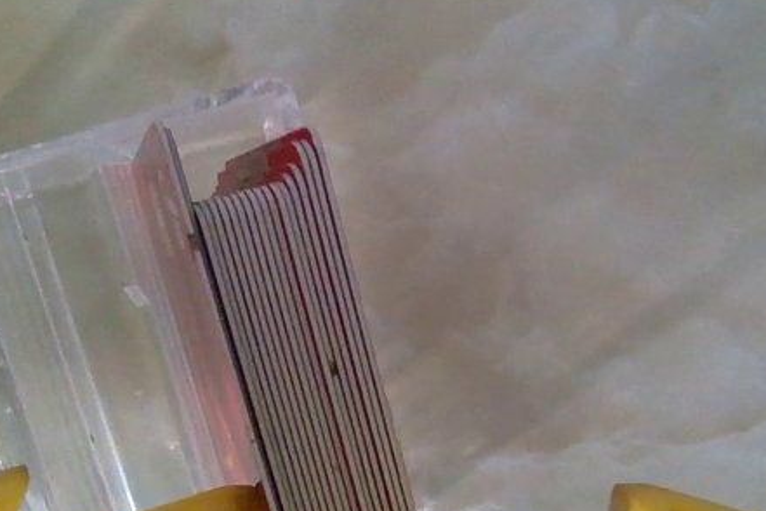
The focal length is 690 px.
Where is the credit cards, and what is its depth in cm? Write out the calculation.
Location: (320, 412)
Edges: (254, 431), (383, 397)
Size in the image = √((383 - 254)² + (431 - 397)²) = 133 px
True size ≈ 1.5 cm
Depth = focal length × true size / size in the image = 690 × 1.5 / 133 = 7.8 cm
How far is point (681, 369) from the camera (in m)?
0.16
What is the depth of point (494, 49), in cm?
14.7
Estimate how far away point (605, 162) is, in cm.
15.0
